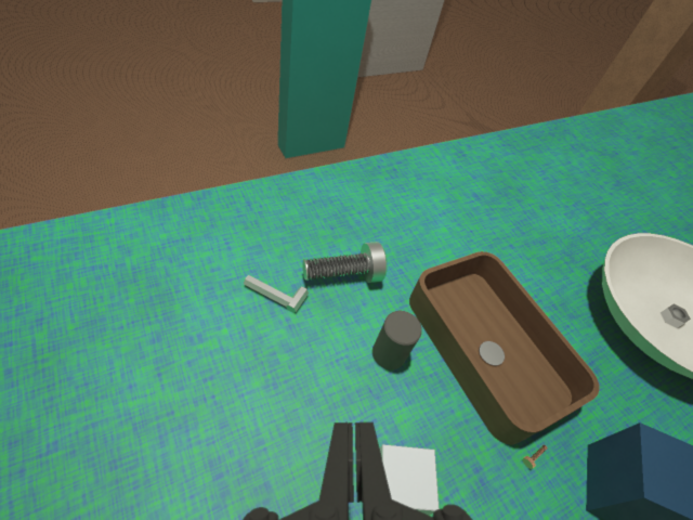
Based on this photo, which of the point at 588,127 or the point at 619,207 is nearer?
the point at 619,207

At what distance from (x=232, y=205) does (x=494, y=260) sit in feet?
0.711

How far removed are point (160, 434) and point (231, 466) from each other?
0.044 m

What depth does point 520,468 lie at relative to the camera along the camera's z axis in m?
0.257

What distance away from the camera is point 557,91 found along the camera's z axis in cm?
240.2

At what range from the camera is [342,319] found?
301 millimetres

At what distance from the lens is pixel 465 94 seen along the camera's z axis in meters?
2.217

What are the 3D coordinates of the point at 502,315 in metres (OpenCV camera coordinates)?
(0.120, 0.043, 0.321)

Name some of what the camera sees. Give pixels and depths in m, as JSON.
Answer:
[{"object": "cylinder", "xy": [396, 339], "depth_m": 0.253}, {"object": "hex key", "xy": [277, 295], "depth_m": 0.296}, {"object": "cube", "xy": [412, 477], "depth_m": 0.217}, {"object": "block", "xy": [640, 476], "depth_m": 0.218}, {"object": "coin", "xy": [491, 353], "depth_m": 0.297}, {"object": "tray", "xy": [522, 337], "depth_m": 0.312}]

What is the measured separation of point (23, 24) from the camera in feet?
6.489

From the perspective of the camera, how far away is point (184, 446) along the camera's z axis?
9.27 inches

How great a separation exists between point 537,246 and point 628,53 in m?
1.769

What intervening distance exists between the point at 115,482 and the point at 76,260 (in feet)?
0.512

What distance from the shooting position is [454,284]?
33.3 centimetres

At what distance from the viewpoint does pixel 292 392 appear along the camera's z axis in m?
0.263

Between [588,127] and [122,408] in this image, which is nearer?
[122,408]

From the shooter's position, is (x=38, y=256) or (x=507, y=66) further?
(x=507, y=66)

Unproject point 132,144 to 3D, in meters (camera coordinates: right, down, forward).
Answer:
(-0.816, -0.440, 1.598)
